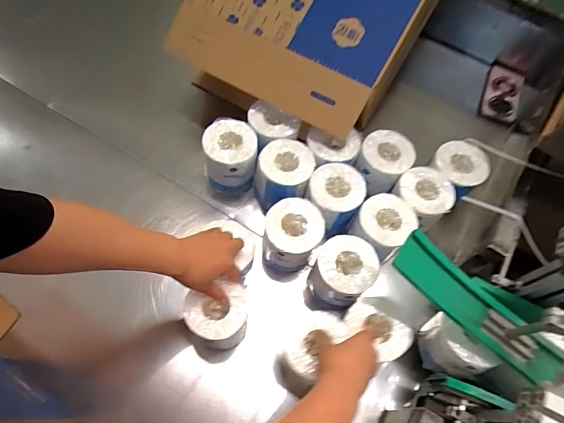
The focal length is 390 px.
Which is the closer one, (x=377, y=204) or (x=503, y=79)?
(x=377, y=204)

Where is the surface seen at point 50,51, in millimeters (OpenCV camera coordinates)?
(-730, -498, 1225)

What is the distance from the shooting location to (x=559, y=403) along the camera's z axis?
383 millimetres

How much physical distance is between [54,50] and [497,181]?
130.1 centimetres

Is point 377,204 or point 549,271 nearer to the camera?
point 549,271

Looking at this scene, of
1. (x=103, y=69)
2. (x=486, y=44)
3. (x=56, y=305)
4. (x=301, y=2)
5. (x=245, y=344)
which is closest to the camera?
(x=56, y=305)

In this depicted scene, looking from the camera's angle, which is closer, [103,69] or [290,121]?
[290,121]

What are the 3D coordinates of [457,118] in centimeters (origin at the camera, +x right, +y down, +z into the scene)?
(41.7, -22.0, 97.2)

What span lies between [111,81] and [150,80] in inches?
5.91

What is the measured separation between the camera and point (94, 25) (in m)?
1.229

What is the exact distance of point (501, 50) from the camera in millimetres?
1065

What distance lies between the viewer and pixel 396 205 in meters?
0.694

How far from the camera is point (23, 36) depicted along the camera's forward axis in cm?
121.9

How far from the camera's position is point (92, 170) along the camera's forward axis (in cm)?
86.4

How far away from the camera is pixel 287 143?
0.733m

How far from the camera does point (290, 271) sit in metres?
0.723

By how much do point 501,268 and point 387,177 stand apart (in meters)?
0.243

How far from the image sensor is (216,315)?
577mm

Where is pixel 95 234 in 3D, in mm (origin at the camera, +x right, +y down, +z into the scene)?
(-202, 26, 410)

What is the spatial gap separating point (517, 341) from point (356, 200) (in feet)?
1.029

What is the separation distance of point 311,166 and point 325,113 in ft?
0.329

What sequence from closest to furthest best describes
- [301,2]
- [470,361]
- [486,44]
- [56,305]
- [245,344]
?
1. [470,361]
2. [56,305]
3. [301,2]
4. [245,344]
5. [486,44]

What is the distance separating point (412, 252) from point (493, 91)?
67.0cm
